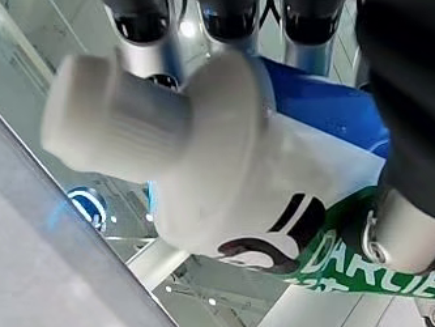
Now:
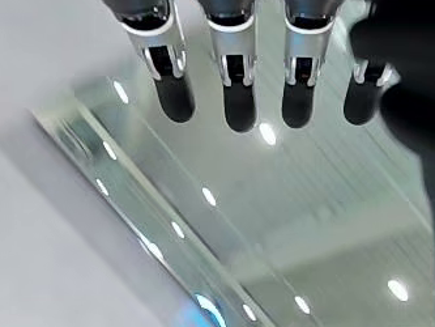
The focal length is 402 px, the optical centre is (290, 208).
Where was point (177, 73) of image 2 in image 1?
on the gripper
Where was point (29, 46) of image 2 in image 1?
out of view
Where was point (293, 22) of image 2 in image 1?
on the gripper
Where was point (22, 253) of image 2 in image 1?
out of view
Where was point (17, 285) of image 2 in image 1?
out of view
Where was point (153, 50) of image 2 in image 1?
on the gripper
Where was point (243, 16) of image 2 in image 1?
on the gripper
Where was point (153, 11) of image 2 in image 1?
on the gripper
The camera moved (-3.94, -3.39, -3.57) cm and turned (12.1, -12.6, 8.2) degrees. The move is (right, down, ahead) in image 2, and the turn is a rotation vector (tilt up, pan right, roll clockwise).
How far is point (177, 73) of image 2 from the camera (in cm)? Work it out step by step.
Same point in image 1: it moves with the camera, so can't triangulate
Depth by eye ≈ 15.5 cm
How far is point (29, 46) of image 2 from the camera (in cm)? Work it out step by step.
Same point in image 1: out of view, so can't triangulate
Depth by eye ≈ 46.8 cm
